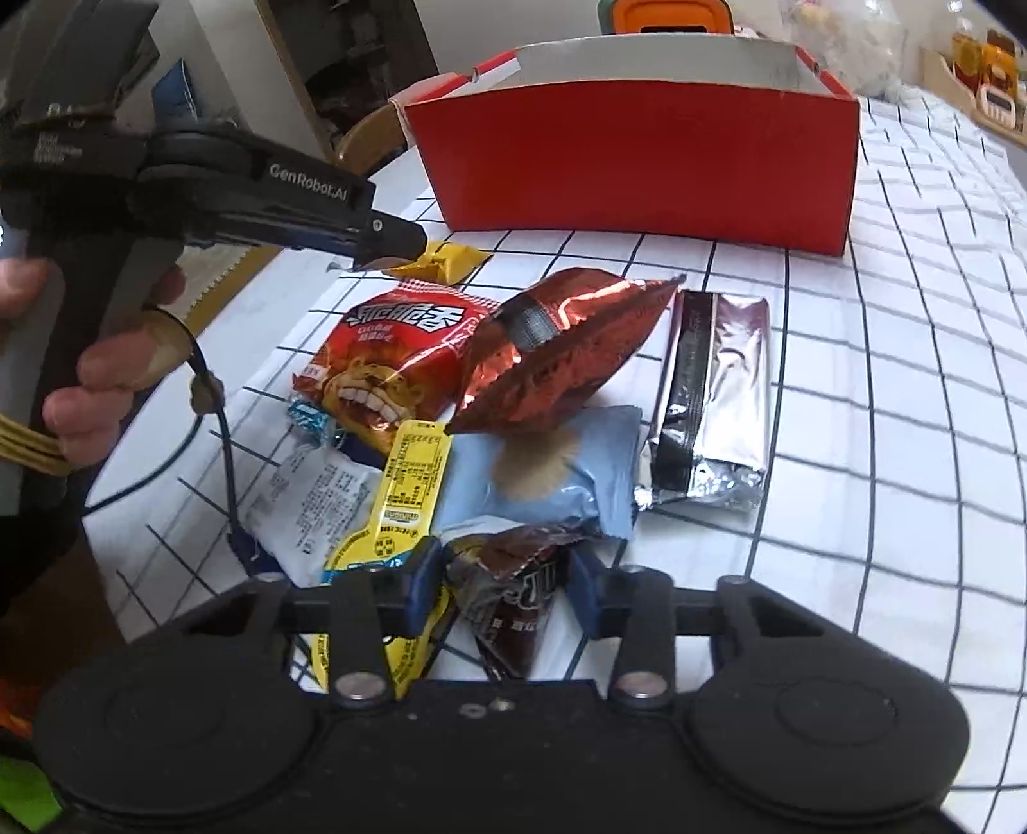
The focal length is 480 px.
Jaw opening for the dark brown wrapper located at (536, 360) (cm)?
I'd estimate 4 centimeters.

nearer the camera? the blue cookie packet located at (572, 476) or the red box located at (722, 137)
The blue cookie packet, I think.

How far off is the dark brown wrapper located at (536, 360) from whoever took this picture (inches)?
Looks like 6 inches.

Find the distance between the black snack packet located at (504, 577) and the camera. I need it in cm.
The depth is 12 centimeters.

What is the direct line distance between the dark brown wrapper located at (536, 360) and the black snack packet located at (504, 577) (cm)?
It comes to 7 centimeters.

